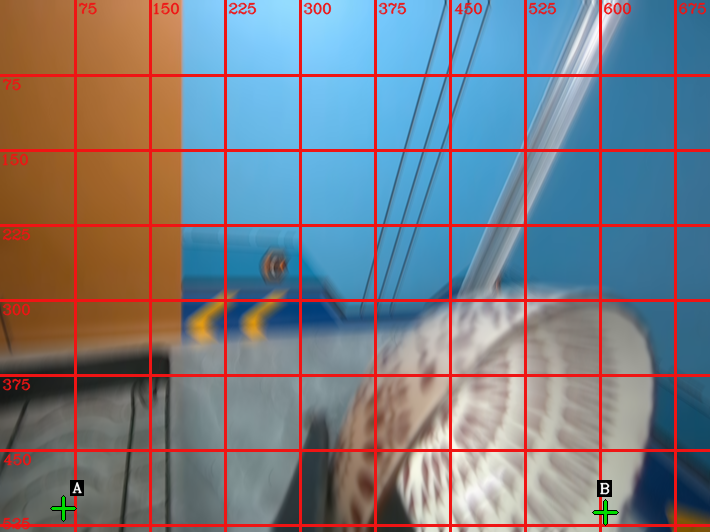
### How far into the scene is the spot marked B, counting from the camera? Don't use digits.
Eleven centimetres

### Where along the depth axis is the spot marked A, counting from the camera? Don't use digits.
Twenty-four centimetres

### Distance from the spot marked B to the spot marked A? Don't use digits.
Thirty-eight centimetres

